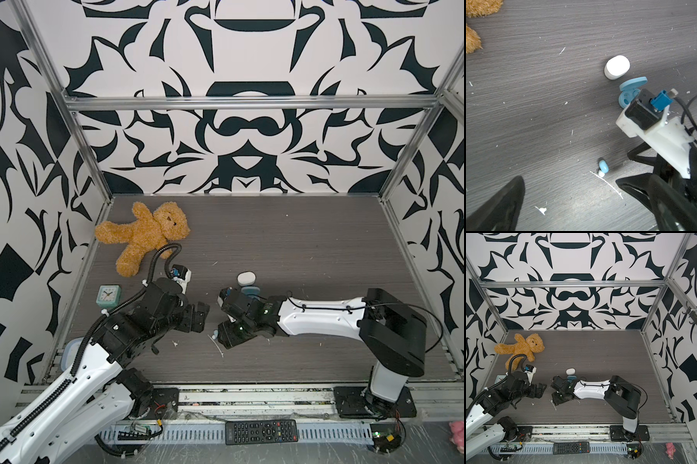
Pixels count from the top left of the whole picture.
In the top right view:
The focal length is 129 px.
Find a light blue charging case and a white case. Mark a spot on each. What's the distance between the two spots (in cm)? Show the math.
Light blue charging case: pixel (628, 95), depth ~ 28.3 cm
White case: pixel (617, 66), depth ~ 28.3 cm
Gap in the image plane ~ 6.4 cm
Depth gap = 28.3 - 28.3 = 0.0 cm
Distance = sqrt(gap in the image plane**2 + depth gap**2) = sqrt(6.4**2 + 0.0**2) = 6.4 cm
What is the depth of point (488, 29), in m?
0.272
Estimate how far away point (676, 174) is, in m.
0.153
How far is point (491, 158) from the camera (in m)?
0.218
